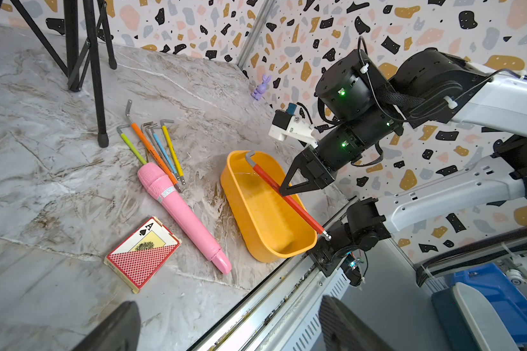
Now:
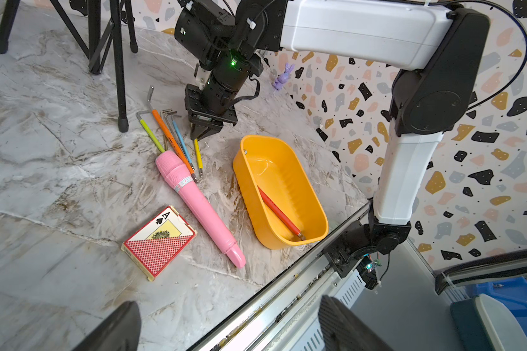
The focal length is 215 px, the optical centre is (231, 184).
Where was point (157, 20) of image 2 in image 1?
[136, 37]
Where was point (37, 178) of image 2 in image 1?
[14, 196]
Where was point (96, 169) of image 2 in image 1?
[77, 184]
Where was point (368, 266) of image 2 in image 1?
[352, 264]
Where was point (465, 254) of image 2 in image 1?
[440, 246]
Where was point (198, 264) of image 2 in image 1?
[184, 273]
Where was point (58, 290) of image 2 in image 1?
[38, 309]
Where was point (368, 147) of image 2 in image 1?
hidden
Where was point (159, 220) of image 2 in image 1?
[142, 232]
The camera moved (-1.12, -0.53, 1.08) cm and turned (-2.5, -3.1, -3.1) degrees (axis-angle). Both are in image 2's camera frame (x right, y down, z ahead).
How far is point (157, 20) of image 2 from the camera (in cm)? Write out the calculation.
Match in image 1: (136, 37)
Lens distortion: small, but non-square pixels can throw off triangulation
Estimated depth ≈ 61.3 cm
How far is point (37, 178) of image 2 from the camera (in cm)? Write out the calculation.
Match in image 1: (14, 196)
Lens distortion: small
Without the rotation = (14, 196) rotated by (2.5, 3.1, 3.1) degrees = (36, 175)
Parallax in y = 175 − 178 = -3 px, too small to triangulate
Estimated depth ≈ 30.0 cm
